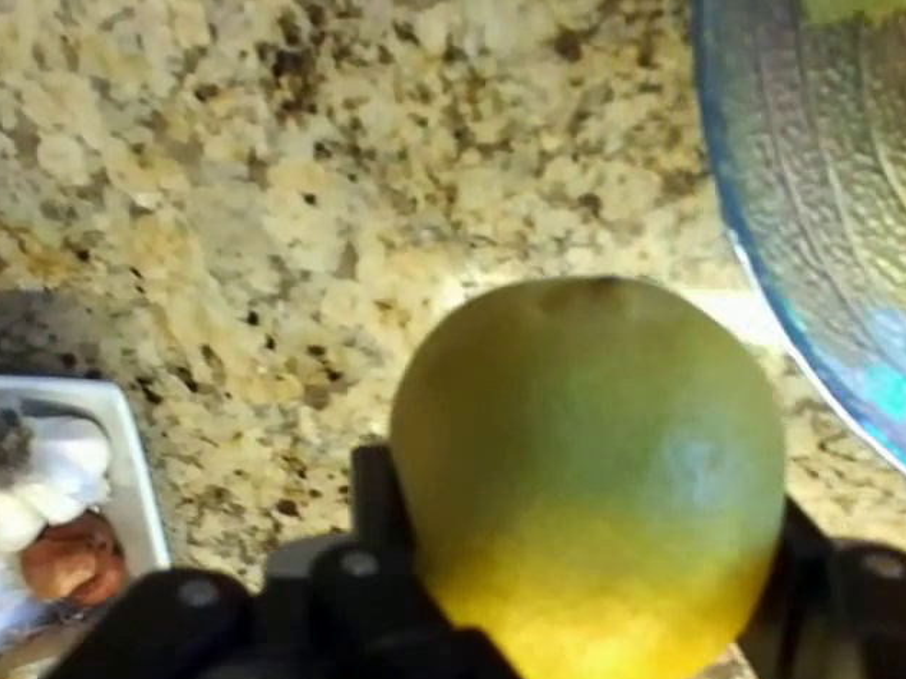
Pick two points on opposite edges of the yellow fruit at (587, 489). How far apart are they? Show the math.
Actual span: about 5.0 cm
Edge pixels: (414, 530), (782, 445)
Span in pixels = sqrt((782 - 414)^2 + (530 - 445)^2) = 378 px
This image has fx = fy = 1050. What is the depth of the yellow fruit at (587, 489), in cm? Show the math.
Distance = focal length * actual span / span in pixels = 1050 * 5.0 / 378 = 13.9 cm
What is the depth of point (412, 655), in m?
0.099
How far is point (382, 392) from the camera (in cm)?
36.5
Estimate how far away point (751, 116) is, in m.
0.197
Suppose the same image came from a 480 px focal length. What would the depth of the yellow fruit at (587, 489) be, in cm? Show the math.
Distance = focal length * actual span / span in pixels = 480 * 5.0 / 378 = 6.3 cm
